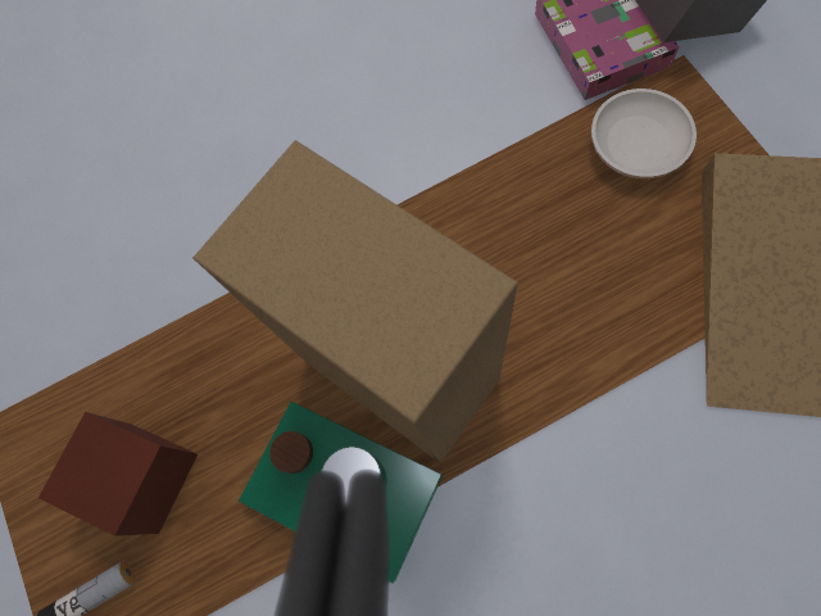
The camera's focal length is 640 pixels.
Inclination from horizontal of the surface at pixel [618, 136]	0 deg
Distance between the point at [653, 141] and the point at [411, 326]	35.3 cm
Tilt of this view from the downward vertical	19 deg
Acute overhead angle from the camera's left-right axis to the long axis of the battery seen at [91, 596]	31 deg
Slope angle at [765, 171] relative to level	9 deg
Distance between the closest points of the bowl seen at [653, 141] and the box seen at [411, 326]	19.1 cm
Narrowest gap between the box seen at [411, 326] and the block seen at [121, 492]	10.7 cm
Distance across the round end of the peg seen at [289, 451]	2.9 cm
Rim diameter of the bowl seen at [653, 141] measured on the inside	7.6 cm
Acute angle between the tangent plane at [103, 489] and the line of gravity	90 deg
